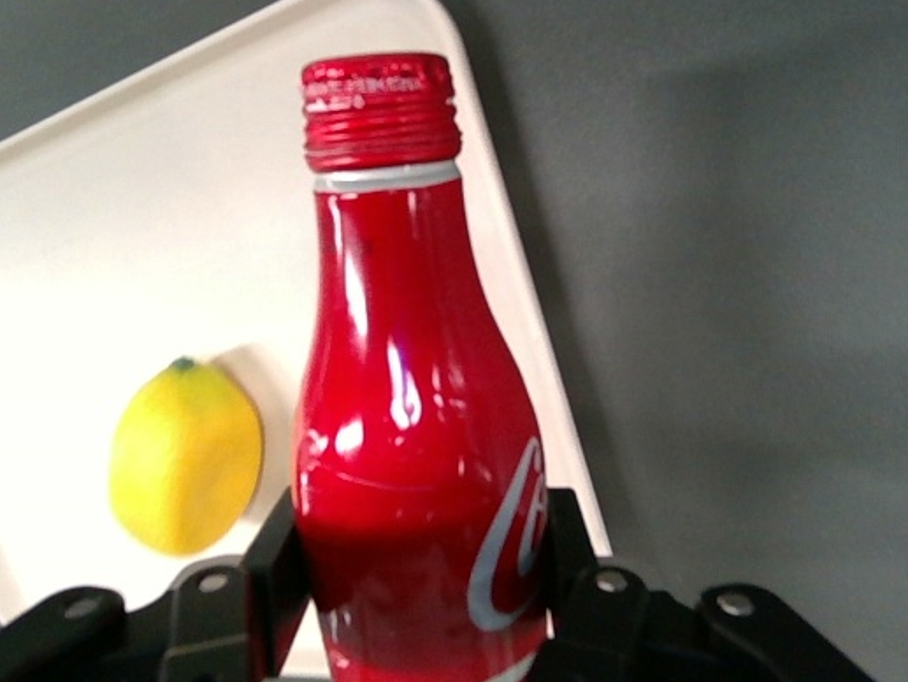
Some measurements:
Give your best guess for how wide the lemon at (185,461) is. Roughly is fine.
0.06 m.
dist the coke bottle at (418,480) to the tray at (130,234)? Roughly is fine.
0.23 m.
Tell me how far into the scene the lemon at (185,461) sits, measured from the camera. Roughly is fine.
0.25 m.
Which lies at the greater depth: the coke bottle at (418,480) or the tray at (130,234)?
The tray.
